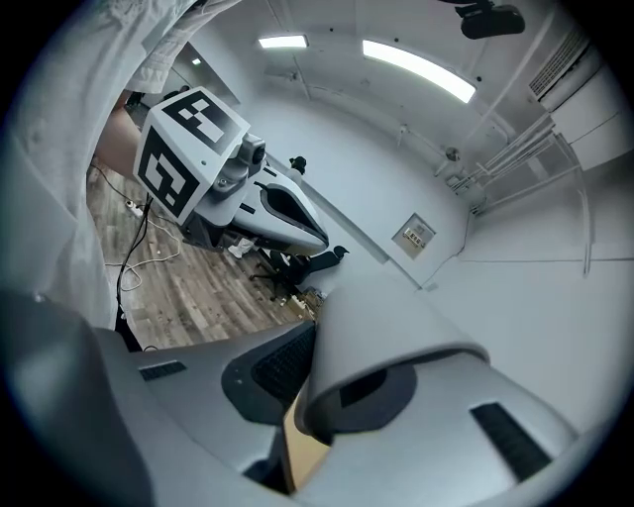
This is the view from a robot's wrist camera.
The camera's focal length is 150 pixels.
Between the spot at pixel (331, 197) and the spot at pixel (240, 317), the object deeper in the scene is the spot at pixel (331, 197).
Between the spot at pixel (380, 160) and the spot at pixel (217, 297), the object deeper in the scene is the spot at pixel (380, 160).
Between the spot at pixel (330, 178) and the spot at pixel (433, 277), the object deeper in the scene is the spot at pixel (330, 178).
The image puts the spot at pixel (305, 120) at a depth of 7.3 ft.
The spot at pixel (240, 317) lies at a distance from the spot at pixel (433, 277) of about 7.6 ft.
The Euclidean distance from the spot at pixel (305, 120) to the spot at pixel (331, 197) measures 5.4 ft.
